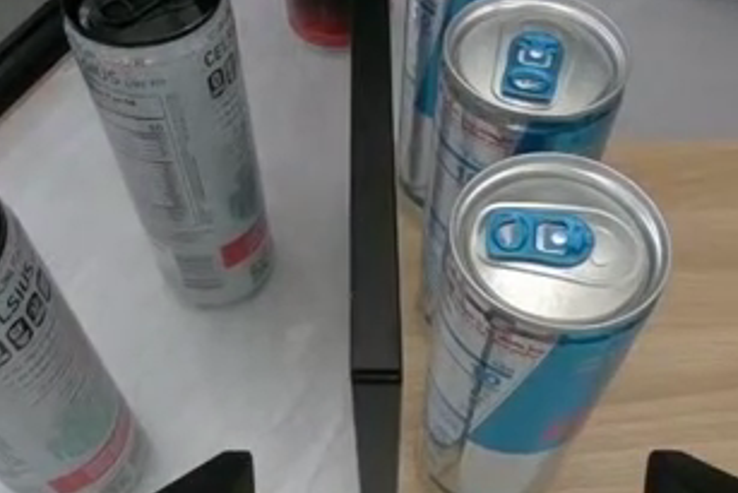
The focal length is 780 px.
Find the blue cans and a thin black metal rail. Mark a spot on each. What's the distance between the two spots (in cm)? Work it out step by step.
Blue cans: at (542, 328), depth ~ 17.5 cm
Thin black metal rail: at (371, 244), depth ~ 18.1 cm
Offset across the image ~ 4.3 cm
Depth offset = 18.1 - 17.5 = 0.6 cm
Straight-line distance = sqrt(offset across the image**2 + depth offset**2) = sqrt(4.3**2 + 0.6**2) = 4.3 cm
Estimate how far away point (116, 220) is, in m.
0.41
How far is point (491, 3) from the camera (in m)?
0.22
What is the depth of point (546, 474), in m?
0.26
